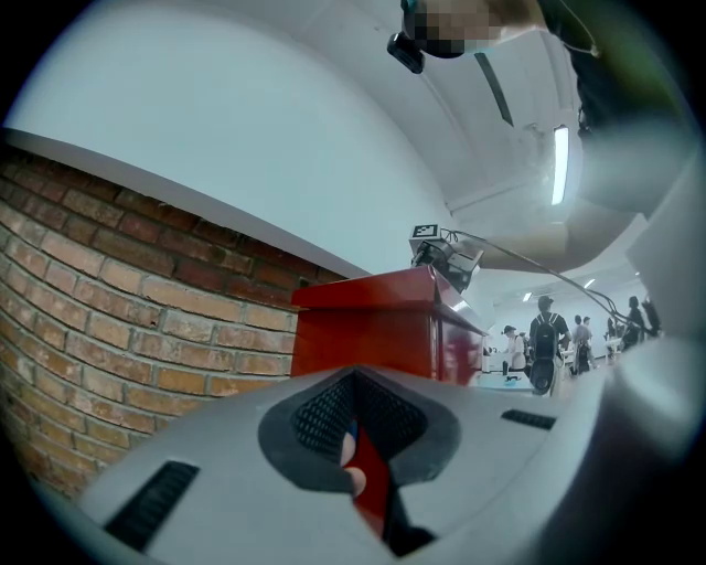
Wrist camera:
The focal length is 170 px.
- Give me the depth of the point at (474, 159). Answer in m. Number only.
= 1.440
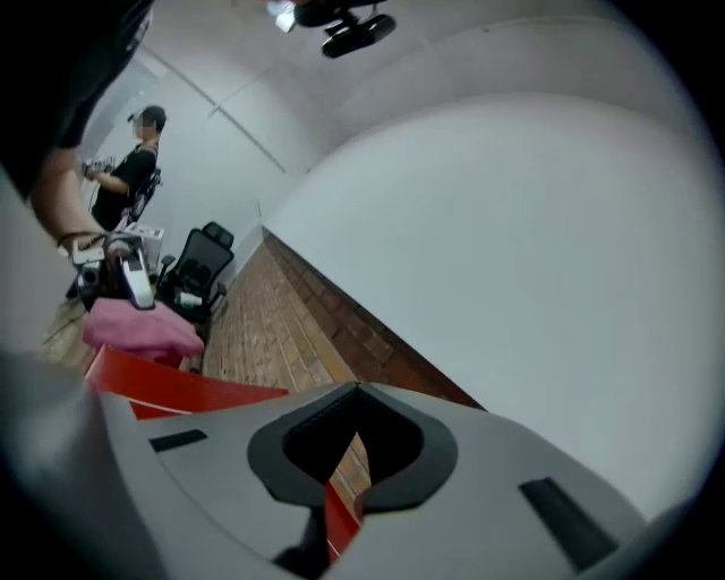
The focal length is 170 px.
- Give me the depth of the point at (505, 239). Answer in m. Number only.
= 0.204
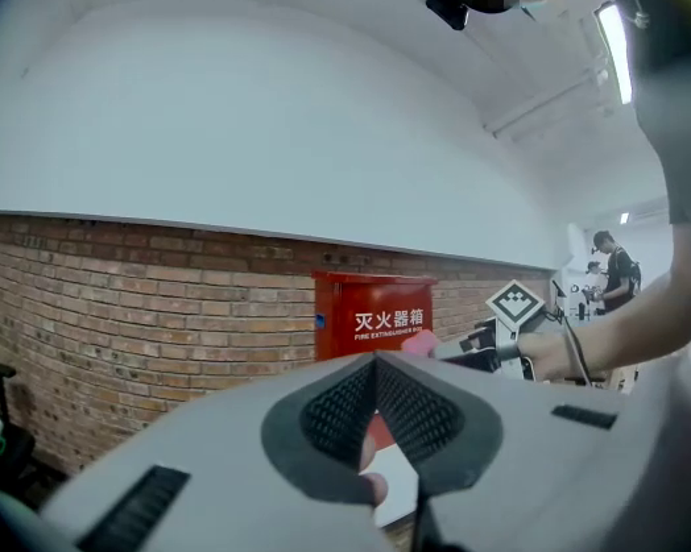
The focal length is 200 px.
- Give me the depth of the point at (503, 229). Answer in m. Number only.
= 1.271
